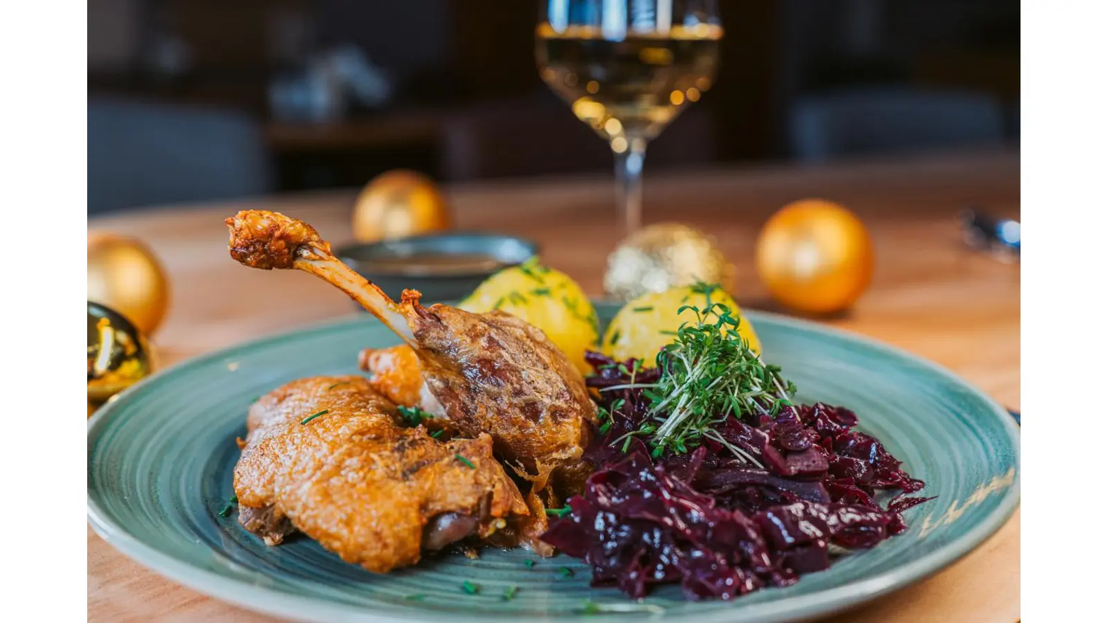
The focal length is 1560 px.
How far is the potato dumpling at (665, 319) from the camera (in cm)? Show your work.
Edge pixels: (601, 347), (755, 331)
True size ≈ 5.9 cm
Size in the image = √((755 - 601)² + (347 - 331)²) = 155 px
Depth = focal length · true size / size in the image = 1560 · 5.9 / 155 = 59.4 cm
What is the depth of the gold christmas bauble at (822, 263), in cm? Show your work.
Edge pixels: (755, 256), (873, 256)
True size ≈ 5.5 cm
Size in the image = 873 - 755 = 118 px
Depth = focal length · true size / size in the image = 1560 · 5.5 / 118 = 72.7 cm
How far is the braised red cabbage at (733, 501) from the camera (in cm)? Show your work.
Edge pixels: (570, 499), (906, 528)
True size ≈ 10.7 cm
Size in the image = √((906 - 570)² + (528 - 499)²) = 337 px
Depth = focal length · true size / size in the image = 1560 · 10.7 / 337 = 49.5 cm
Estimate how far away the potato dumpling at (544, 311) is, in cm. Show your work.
Edge pixels: (461, 301), (590, 371)
True size ≈ 5.8 cm
Size in the image = √((590 - 461)² + (371 - 301)²) = 147 px
Depth = focal length · true size / size in the image = 1560 · 5.8 / 147 = 61.6 cm
